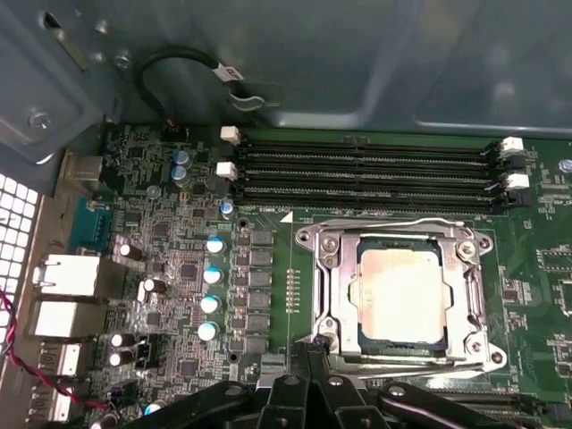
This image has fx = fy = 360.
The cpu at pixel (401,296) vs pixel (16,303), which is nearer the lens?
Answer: Pixel (16,303).
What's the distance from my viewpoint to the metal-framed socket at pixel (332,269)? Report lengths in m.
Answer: 0.176 metres.
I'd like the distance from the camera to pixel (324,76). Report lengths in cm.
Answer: 16.5 centimetres.
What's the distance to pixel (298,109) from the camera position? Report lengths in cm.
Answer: 19.3 centimetres.
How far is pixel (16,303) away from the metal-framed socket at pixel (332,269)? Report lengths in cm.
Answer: 13.7 centimetres.
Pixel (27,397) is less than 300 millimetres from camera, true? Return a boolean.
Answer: True
